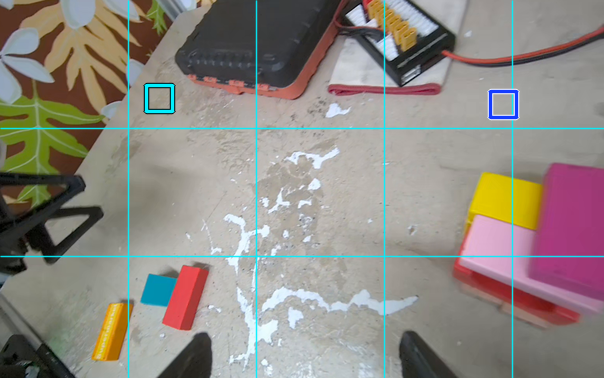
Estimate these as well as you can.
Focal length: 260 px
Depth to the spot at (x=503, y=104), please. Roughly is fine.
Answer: 25 centimetres
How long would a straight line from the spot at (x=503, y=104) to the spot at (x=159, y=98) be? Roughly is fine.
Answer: 58 centimetres
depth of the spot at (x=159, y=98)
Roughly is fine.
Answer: 55 centimetres
